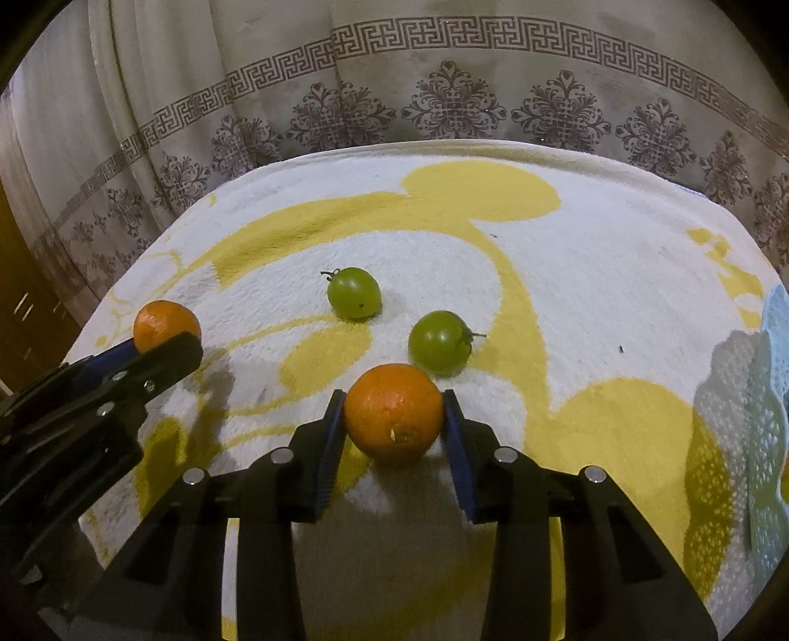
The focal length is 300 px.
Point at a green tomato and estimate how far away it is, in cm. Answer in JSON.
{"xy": [354, 292], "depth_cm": 16.2}
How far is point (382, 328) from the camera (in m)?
0.17
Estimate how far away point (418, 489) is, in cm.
11.1
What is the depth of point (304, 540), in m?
0.10
